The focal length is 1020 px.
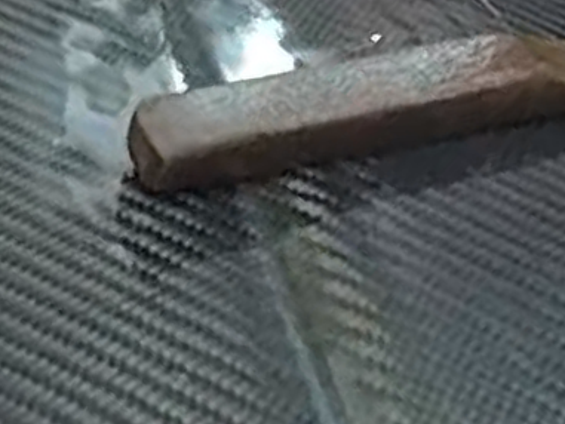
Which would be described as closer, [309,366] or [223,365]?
[309,366]

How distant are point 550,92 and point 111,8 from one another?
4.97 inches

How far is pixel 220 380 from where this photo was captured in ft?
1.06

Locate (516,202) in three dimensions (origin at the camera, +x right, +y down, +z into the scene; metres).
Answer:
(0.082, -0.004, 0.371)

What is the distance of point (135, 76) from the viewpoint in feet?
0.91

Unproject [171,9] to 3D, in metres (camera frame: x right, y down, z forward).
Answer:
(-0.033, -0.060, 0.300)

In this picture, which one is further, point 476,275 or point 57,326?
point 476,275

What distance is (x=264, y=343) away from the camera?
0.33 m

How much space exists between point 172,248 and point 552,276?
13.3 cm

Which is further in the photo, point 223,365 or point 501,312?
point 501,312

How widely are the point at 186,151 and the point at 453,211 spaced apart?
6.44 inches

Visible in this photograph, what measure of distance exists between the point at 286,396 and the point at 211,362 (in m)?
0.03

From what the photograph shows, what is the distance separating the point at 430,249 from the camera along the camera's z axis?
0.38 meters

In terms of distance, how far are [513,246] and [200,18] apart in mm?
146

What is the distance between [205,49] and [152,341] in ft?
0.33

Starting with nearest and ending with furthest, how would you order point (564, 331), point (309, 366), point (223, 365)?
point (309, 366)
point (223, 365)
point (564, 331)

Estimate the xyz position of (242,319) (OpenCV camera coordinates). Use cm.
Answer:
(-1.3, 3.4, 32.9)

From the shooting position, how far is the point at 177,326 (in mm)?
331

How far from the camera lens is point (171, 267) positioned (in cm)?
33.8

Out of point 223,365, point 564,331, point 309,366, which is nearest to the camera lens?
point 309,366

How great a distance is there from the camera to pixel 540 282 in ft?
1.21

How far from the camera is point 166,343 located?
1.082ft

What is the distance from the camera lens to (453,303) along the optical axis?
1.218 feet
